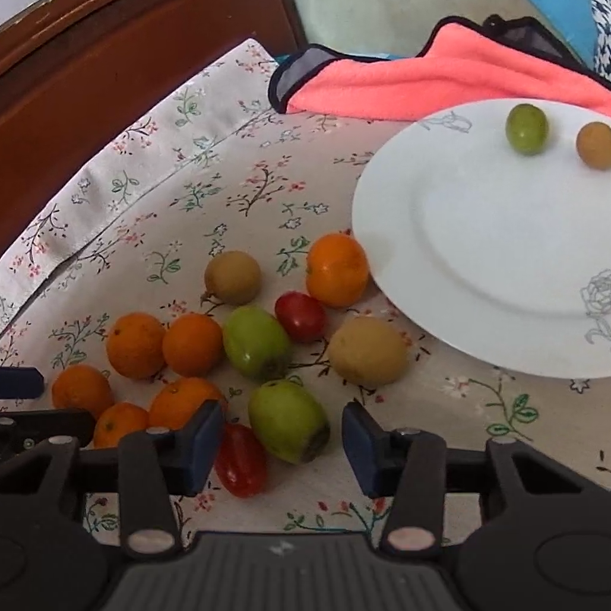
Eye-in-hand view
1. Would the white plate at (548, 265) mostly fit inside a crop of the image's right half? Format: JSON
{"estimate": "yes"}
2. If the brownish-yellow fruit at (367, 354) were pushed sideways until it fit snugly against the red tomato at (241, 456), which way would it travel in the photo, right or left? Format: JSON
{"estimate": "left"}
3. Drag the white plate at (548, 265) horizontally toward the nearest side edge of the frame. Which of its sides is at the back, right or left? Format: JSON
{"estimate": "left"}
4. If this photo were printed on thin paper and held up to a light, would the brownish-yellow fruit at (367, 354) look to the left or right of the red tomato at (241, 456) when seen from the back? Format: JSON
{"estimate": "left"}
